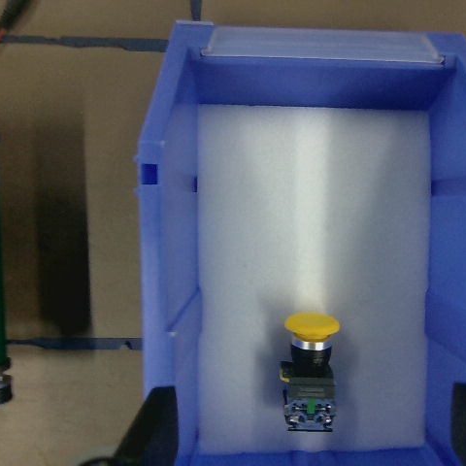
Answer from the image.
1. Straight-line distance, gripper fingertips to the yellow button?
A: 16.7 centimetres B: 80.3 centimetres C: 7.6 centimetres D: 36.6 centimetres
A
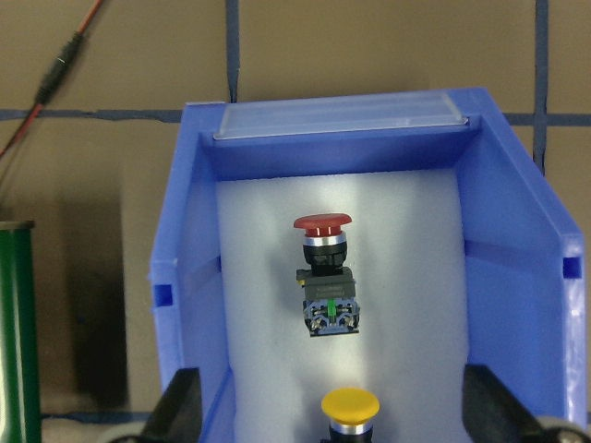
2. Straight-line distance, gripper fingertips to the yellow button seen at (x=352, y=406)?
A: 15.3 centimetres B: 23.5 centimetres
A
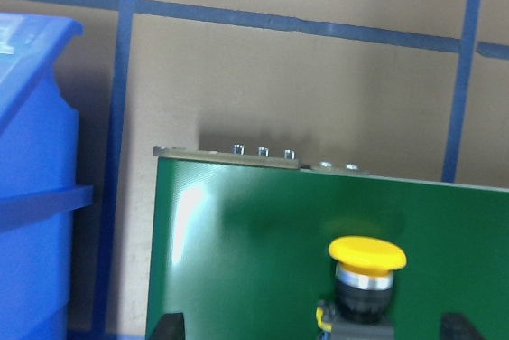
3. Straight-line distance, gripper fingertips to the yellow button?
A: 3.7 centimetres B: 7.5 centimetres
B
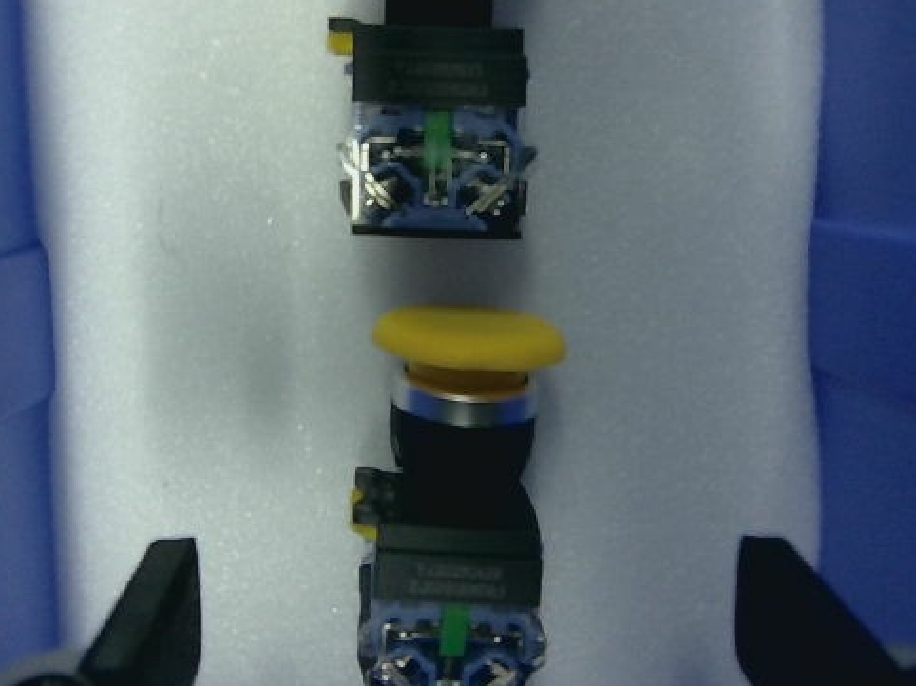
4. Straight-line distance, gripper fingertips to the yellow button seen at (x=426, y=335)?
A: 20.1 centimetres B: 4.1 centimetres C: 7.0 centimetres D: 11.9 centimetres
B
